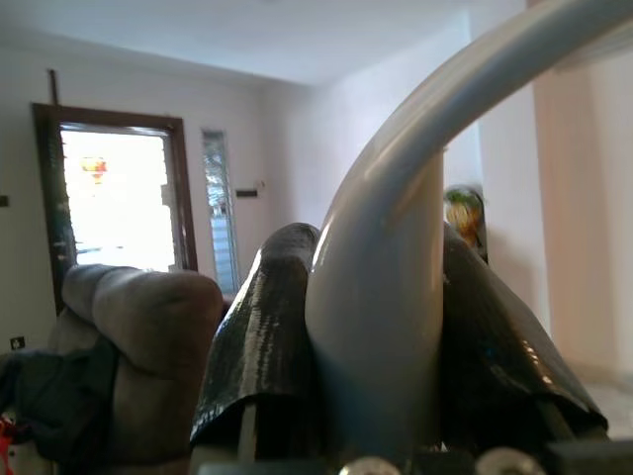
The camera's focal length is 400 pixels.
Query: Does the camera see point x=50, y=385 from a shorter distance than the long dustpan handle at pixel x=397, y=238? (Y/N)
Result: N
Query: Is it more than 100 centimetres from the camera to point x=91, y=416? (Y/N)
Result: N
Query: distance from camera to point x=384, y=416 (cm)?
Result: 5.8
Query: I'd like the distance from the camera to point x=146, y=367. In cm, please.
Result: 81.7
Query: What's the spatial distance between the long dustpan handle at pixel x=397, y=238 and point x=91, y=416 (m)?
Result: 0.949
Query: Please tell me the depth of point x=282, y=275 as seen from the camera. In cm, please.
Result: 6.5
